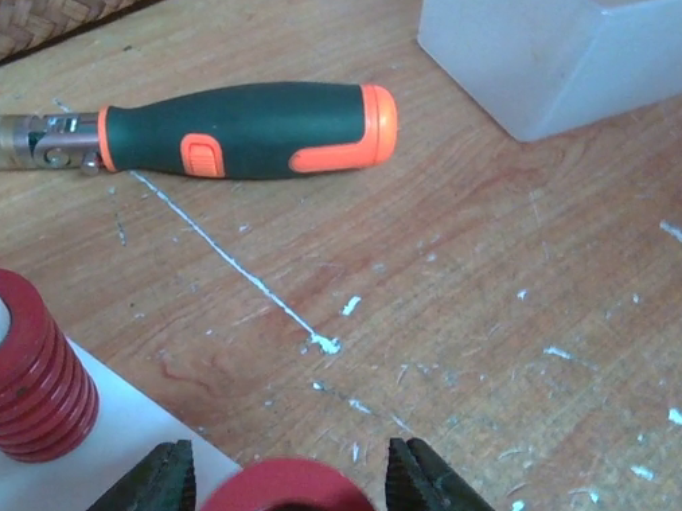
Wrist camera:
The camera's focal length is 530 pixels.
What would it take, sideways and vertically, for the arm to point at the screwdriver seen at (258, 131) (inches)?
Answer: 0.5 to the left; 1.4 up
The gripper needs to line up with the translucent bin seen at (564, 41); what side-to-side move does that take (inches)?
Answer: 4.3 to the right
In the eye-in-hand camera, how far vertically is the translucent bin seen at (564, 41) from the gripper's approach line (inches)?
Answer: 2.7 up
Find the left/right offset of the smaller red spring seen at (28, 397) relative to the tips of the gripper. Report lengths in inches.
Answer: 2.3 to the left
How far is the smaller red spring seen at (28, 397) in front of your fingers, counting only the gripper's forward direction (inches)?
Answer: 0.8
